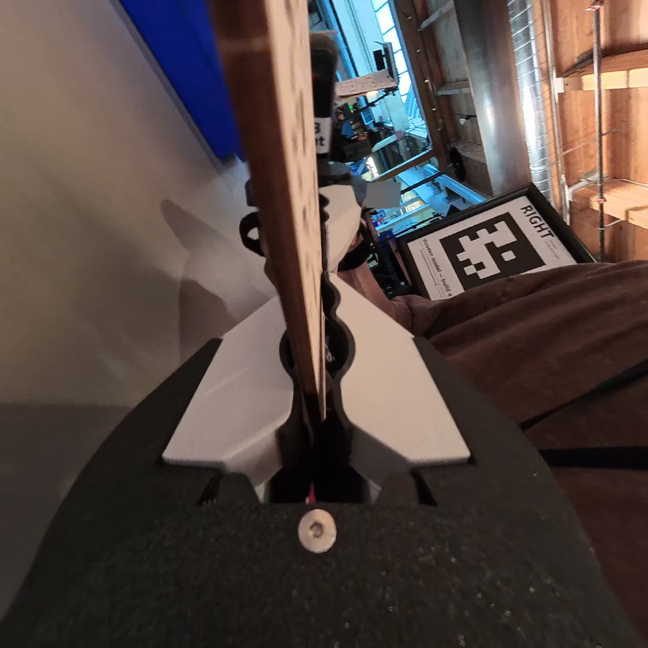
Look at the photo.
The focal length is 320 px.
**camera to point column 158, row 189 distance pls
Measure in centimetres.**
24.6 centimeters

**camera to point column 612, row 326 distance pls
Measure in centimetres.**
31.0 centimeters

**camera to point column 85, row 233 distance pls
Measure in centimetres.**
16.9 centimeters

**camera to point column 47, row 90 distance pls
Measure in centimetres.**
18.0 centimeters

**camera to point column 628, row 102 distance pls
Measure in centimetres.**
288.9 centimeters

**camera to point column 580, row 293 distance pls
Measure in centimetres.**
35.0 centimeters

